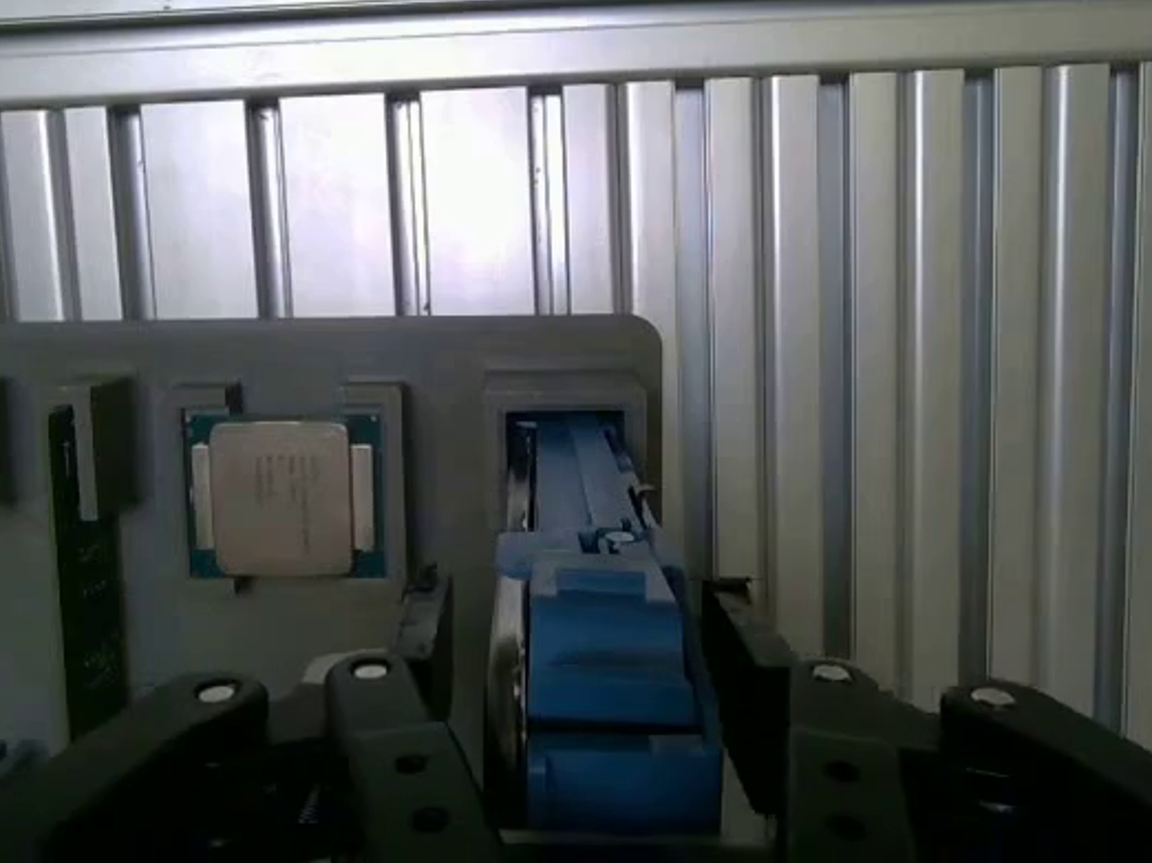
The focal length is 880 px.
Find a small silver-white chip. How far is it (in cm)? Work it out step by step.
Pixel: (279, 475)
Edges: (281, 422), (281, 574)
Size in the image = 574 - 422 = 152 px
Real size ~ 4.1 cm
Distance from the camera = focal length * real size / size in the image = 880 * 4.1 / 152 = 23.7 cm
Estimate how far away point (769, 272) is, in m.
0.245
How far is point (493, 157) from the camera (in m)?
0.243
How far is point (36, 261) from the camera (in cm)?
24.5
